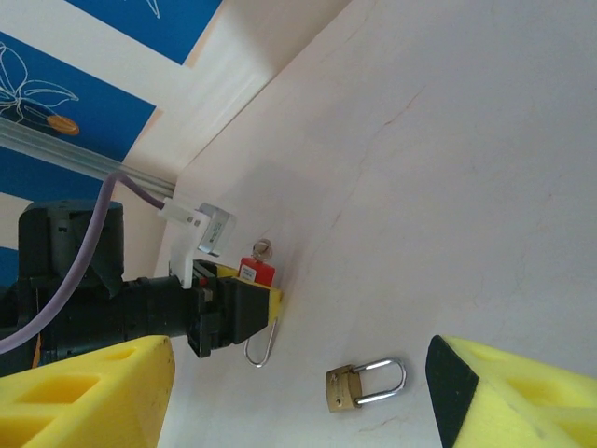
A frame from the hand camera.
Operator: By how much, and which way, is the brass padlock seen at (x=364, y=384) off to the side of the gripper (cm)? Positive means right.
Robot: 4.7
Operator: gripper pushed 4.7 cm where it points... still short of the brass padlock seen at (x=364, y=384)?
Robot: Yes.
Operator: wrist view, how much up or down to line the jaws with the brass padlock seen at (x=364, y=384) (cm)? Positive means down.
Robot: 15.3
